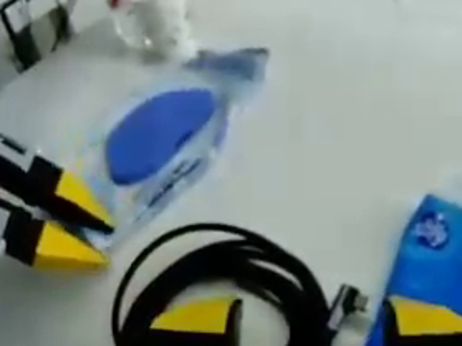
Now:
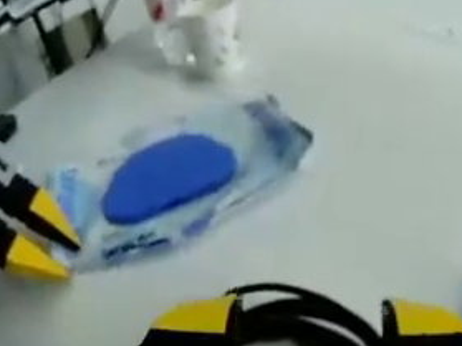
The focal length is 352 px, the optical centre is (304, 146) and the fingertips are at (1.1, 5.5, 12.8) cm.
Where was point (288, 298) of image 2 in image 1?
[237, 240]
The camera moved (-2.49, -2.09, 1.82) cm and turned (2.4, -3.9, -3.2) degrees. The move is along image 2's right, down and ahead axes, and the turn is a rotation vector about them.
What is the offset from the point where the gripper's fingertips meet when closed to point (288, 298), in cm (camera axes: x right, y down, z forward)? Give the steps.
Same point in image 1: (237, 240)
Lens distortion: too large to triangulate
Depth: about 17.2 cm
Right of the camera: about -0.8 cm
Down from the camera: about 8.0 cm
From the fingertips = (right, down, depth) - fingertips = (-0.8, 8.0, 17.2) - (1.1, 5.5, 12.8) = (-1.9, 2.5, 4.4) cm
Would the fingertips close on that exact spot? no
